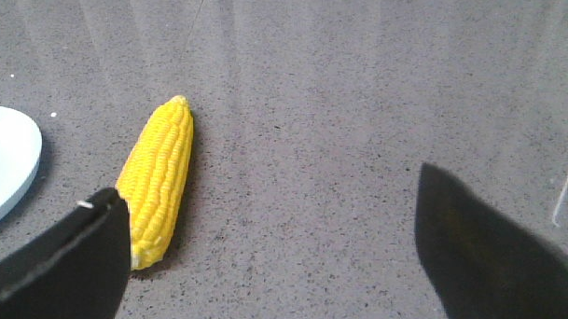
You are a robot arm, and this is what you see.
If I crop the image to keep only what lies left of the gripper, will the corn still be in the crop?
yes
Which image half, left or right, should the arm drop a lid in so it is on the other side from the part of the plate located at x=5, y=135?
right
